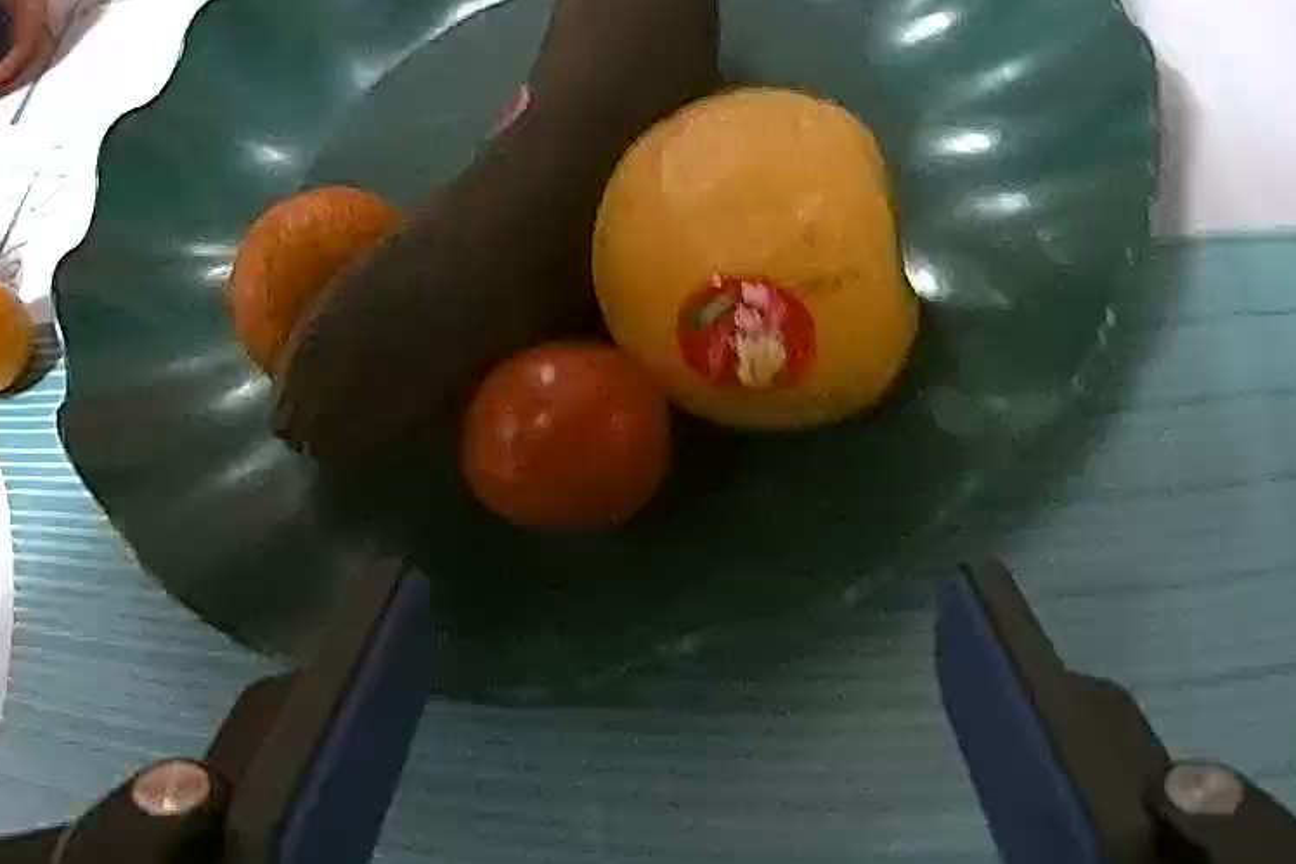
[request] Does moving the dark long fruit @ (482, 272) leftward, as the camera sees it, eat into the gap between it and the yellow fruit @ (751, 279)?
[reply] no
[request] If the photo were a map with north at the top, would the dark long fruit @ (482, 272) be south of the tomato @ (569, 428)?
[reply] no
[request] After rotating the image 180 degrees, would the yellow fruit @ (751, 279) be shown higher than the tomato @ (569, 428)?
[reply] no
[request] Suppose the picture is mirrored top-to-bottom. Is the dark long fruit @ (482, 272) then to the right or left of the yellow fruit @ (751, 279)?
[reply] left
